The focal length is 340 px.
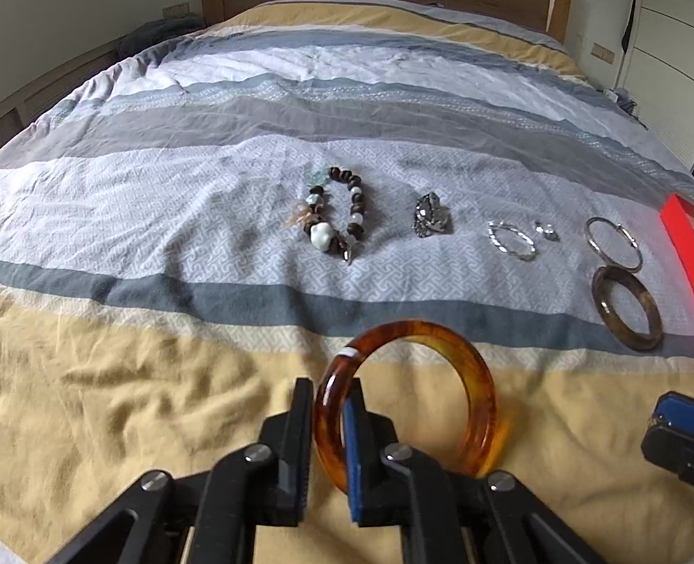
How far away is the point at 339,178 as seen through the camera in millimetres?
246

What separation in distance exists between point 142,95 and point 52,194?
325 mm

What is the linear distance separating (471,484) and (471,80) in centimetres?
70.4

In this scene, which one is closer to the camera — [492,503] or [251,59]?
[492,503]

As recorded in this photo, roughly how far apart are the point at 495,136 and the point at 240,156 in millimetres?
293

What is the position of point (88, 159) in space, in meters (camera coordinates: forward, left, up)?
(0.302, 0.311, 0.156)

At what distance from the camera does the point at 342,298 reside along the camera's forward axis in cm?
18.6

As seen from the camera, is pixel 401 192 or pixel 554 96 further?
pixel 554 96

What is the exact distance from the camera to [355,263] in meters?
0.204

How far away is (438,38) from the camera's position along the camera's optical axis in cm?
93.0

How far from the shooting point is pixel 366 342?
0.396 feet

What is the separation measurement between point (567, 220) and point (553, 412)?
0.191 meters

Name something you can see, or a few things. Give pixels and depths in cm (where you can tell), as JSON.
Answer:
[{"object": "beaded bracelet", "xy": [335, 215]}, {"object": "bed", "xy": [59, 368], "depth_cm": 13.9}, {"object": "amber bangle", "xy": [408, 402]}]

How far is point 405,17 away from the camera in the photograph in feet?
3.196

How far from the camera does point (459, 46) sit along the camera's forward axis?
0.861 metres

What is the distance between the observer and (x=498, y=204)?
25.3 cm

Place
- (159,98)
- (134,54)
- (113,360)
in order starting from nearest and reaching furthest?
(113,360), (159,98), (134,54)

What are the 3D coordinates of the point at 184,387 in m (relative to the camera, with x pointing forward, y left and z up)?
(0.144, 0.078, -0.051)
